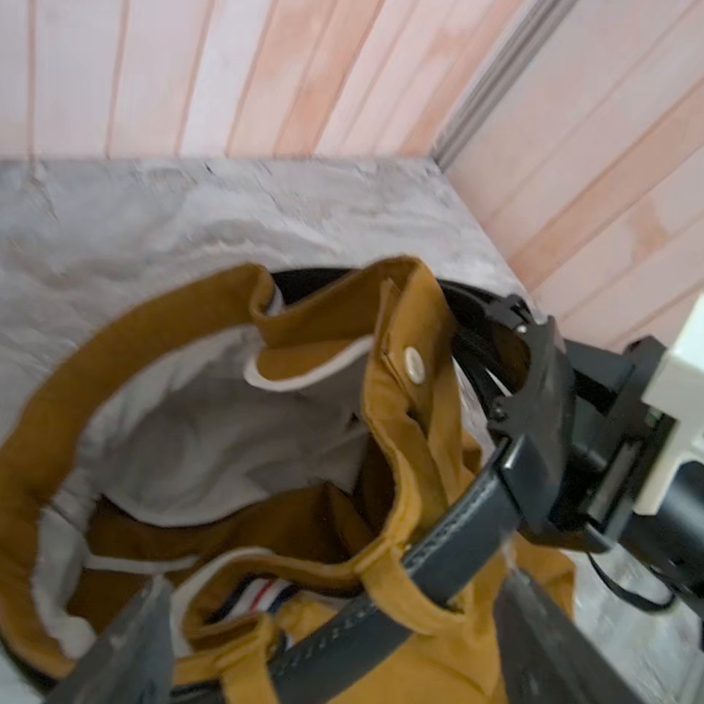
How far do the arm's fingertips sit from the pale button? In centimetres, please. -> Roughly 11.6 centimeters.
